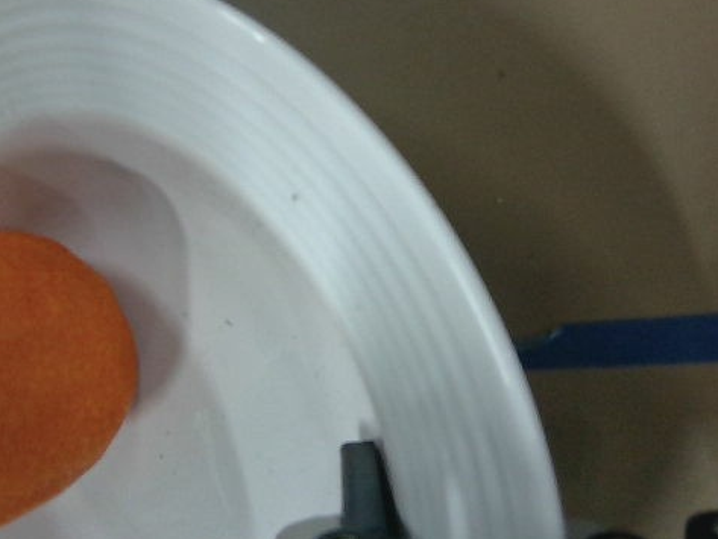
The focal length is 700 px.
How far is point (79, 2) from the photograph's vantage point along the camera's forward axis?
129 millimetres

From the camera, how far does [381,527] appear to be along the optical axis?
112 millimetres

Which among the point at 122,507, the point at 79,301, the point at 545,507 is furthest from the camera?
the point at 122,507

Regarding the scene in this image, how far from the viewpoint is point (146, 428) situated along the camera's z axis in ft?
0.606

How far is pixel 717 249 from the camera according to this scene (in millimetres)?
133

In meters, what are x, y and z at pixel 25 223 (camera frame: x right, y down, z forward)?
(-0.083, -0.011, 0.172)

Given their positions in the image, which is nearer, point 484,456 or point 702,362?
point 484,456

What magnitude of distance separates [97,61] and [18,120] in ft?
0.093

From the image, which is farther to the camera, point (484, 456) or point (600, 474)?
point (600, 474)

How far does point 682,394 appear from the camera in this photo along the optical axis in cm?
14.2

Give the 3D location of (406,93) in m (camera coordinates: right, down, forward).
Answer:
(0.010, -0.038, 0.150)

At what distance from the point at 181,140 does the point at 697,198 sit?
0.098 meters

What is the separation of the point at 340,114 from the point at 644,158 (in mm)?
61

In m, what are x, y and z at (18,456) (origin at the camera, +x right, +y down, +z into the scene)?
(-0.073, 0.040, 0.152)

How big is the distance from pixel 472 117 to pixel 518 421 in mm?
67

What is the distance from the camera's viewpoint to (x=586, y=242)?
14.2 cm

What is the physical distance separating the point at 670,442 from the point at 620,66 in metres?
0.076

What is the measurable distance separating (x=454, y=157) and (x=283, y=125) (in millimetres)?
44

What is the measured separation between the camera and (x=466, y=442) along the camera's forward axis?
0.111 metres

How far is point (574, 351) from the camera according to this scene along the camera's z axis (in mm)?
148

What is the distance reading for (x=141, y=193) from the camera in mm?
156

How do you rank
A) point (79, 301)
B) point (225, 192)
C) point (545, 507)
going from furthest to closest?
point (79, 301) → point (225, 192) → point (545, 507)

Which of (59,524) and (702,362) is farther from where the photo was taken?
(59,524)
